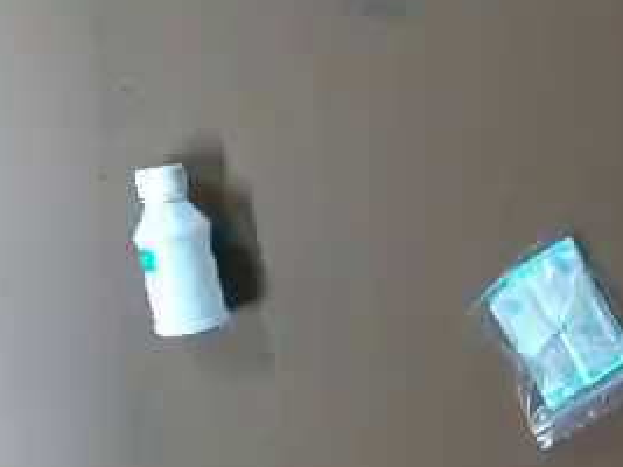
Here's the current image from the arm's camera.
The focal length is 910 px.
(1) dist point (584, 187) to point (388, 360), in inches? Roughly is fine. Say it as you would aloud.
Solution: six inches
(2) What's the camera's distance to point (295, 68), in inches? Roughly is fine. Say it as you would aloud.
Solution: twenty-two inches
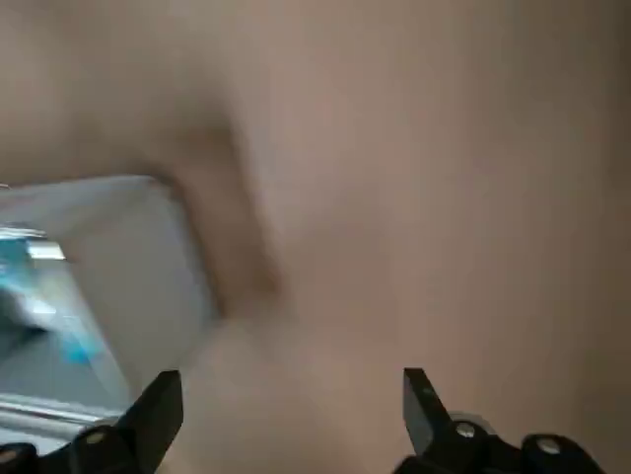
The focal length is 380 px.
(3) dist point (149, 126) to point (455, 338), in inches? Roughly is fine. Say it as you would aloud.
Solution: twelve inches
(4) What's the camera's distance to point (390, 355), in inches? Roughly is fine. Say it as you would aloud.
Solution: thirteen inches
